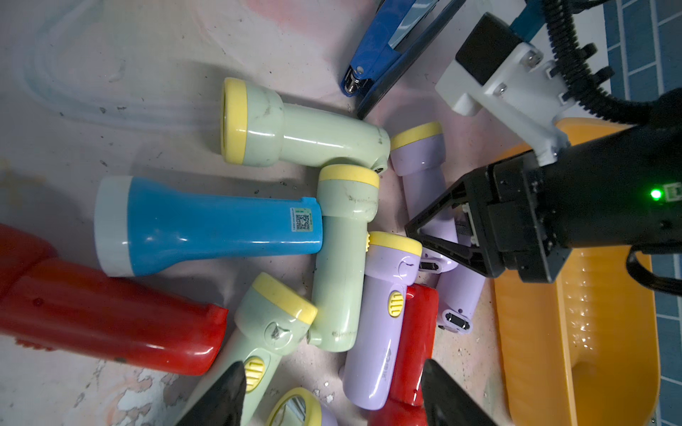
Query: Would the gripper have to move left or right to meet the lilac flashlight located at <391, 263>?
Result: Right
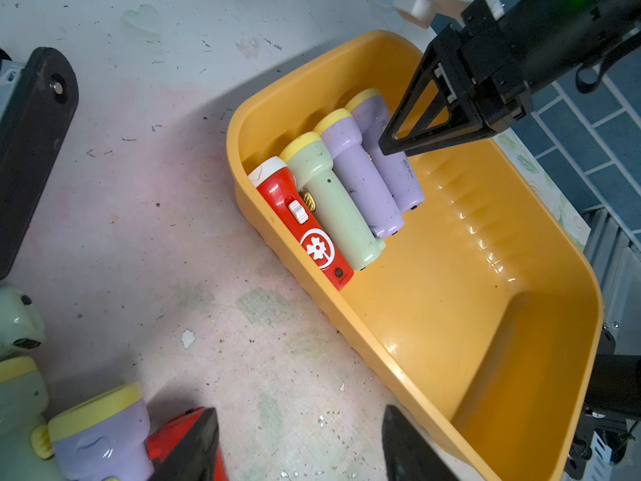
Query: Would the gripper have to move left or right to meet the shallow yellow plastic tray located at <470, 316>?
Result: Right
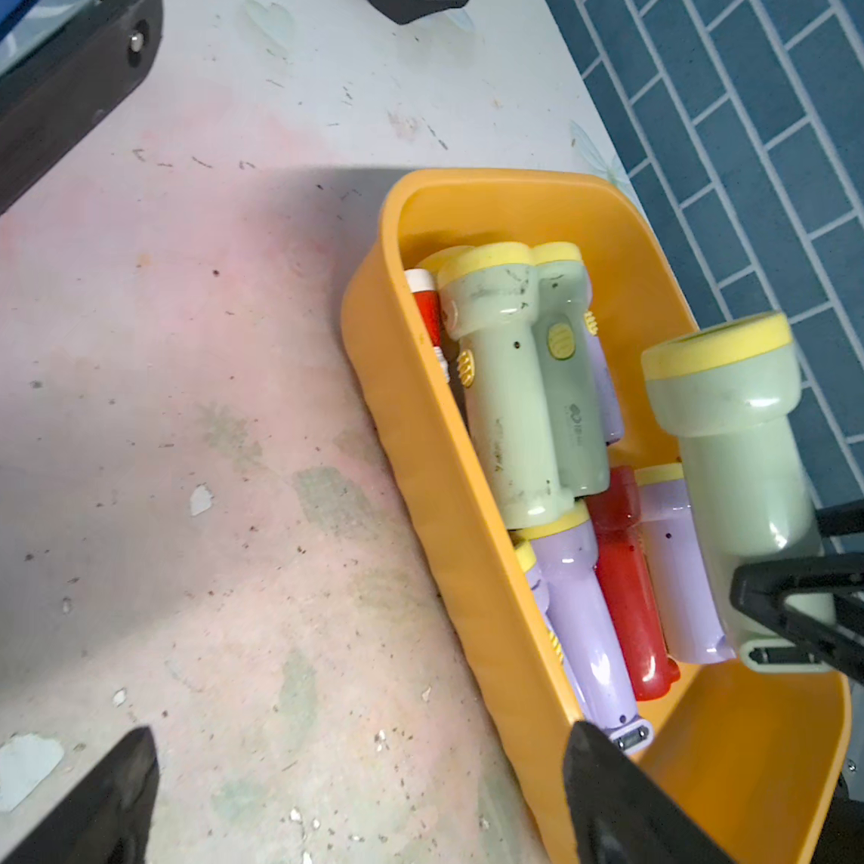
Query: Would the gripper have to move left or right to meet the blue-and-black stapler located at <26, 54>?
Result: Left
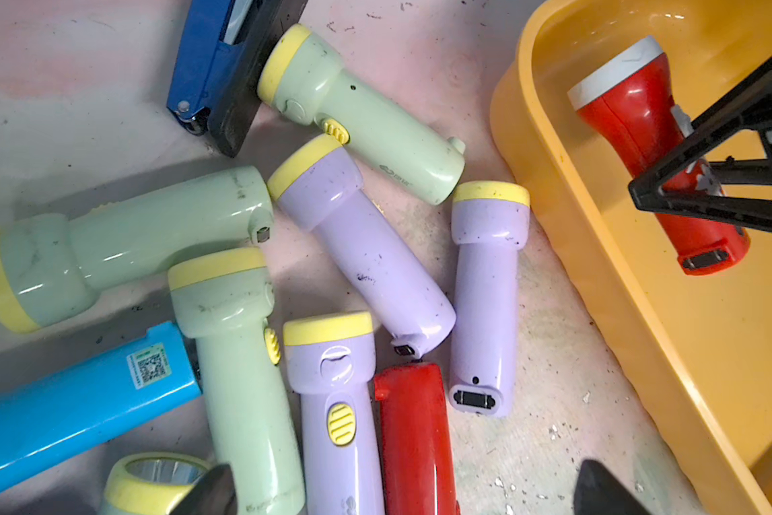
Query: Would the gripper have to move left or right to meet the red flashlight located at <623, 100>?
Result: Right
